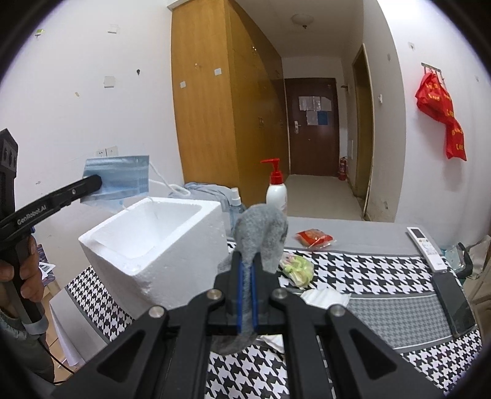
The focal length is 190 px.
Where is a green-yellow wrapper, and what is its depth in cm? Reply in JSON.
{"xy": [296, 267], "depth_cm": 32.6}
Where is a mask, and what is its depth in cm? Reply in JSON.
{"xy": [123, 176], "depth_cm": 18.0}
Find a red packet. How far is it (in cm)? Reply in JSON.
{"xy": [313, 238], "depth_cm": 41.2}
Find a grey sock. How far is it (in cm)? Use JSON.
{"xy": [261, 236], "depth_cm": 12.3}
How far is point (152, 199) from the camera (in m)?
0.332
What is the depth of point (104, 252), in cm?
17.1
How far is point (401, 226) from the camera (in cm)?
42.8
